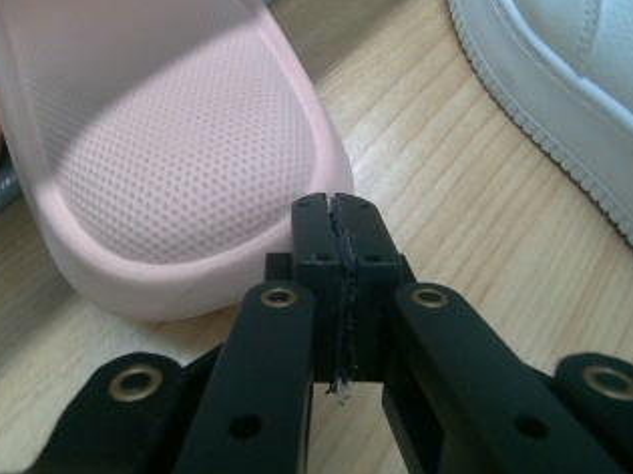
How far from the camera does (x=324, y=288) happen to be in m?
0.080

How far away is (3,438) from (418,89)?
18.7cm

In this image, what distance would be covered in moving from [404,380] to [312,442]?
63 millimetres

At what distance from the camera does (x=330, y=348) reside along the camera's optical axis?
0.082 m

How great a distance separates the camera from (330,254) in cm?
8.1

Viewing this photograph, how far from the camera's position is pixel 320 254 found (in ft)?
0.265

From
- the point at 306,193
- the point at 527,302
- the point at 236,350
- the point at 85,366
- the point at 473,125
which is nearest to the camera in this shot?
the point at 236,350

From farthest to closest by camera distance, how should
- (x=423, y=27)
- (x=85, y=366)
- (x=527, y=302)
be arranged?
(x=423, y=27) → (x=527, y=302) → (x=85, y=366)

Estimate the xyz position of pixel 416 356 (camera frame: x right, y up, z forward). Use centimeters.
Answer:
(1.5, -1.8, 6.5)

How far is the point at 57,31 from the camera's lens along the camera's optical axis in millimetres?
128

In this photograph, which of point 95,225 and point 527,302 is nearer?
point 95,225

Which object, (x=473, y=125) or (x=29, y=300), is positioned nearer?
(x=29, y=300)

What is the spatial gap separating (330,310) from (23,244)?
11.7 cm

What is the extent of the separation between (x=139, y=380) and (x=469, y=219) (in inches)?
5.13

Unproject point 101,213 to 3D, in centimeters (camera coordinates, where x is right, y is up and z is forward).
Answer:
(-5.3, 0.6, 10.5)

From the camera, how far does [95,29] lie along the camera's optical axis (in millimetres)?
128

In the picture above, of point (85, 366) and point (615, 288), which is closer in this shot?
point (85, 366)

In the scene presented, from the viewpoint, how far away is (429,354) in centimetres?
6.2

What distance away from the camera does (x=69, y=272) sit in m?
0.111

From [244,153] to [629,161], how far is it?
12.7cm

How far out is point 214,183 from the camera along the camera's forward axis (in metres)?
0.109

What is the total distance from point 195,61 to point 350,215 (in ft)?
0.226

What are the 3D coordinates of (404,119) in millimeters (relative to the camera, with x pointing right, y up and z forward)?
(35, 47, 176)
